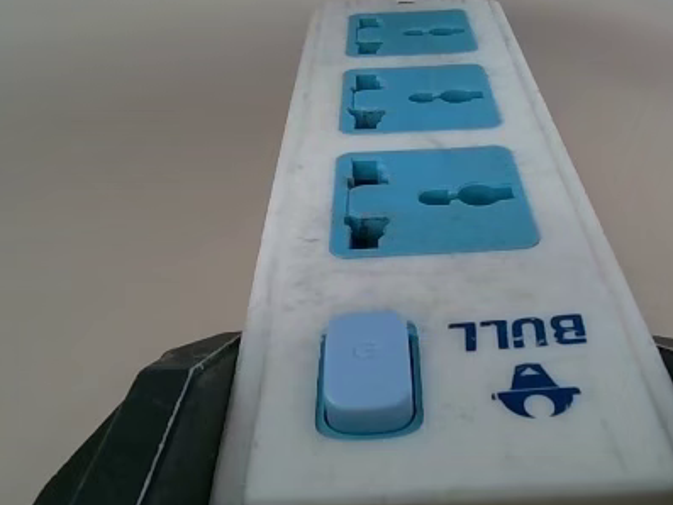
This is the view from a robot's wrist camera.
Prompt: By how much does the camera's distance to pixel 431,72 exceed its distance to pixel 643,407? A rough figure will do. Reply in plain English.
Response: The gap is 3 inches.

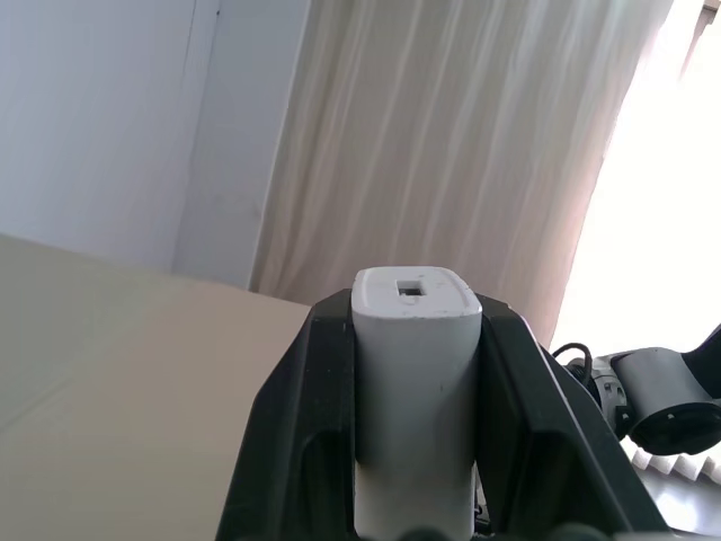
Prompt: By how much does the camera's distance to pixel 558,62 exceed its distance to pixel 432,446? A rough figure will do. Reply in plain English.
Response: The gap is 47 inches.

